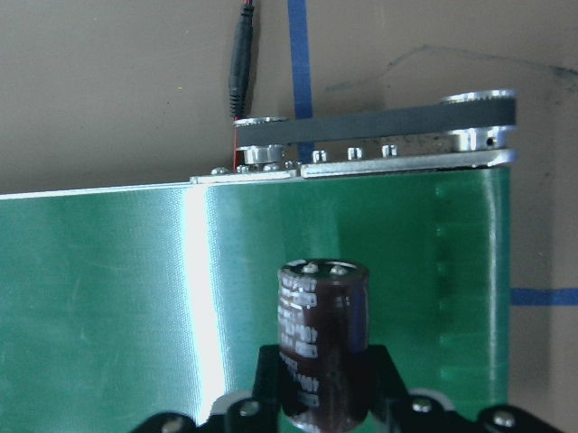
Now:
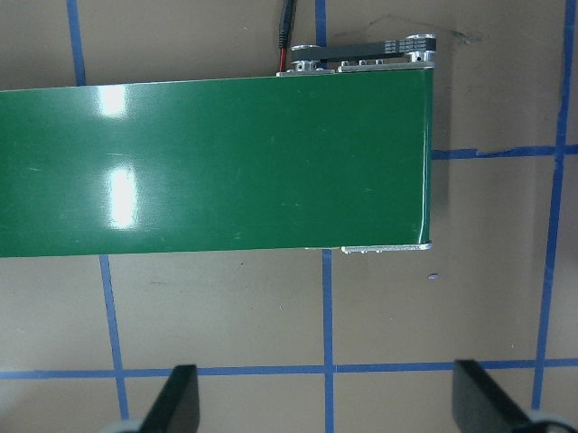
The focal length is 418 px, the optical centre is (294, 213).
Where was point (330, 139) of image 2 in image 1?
hidden
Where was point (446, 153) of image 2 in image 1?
[545, 295]
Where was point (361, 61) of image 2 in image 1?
[352, 151]
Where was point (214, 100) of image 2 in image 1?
[94, 225]
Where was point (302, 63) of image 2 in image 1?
[255, 151]
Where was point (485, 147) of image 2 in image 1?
out of view
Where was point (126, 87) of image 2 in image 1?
out of view
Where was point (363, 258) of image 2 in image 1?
out of view
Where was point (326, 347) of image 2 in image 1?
out of view
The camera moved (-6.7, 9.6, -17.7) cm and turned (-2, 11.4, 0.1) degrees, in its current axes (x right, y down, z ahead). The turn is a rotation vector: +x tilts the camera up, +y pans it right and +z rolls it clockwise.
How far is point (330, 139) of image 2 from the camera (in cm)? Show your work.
Match in image 1: hidden, so can't triangulate
Depth by eye ~ 35.8 cm
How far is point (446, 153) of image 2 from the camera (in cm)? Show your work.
Match in image 1: (545, 295)
Lens distortion: small
Corrected for the turn = (545, 295) rotated by (2, -11.4, -0.1) degrees = (442, 273)
Shift in y = 273 - 153 = 120 px
Pixels from centre = 273 - 213 = 60 px
Depth = (focal length * move down - pixels from centre * move ahead) / shift = (418 * 9.6 - 60 * (-17.7)) / 120 = (4012.8 - (-1062)) / 120 = 5074.8 / 120 = 42.3 cm
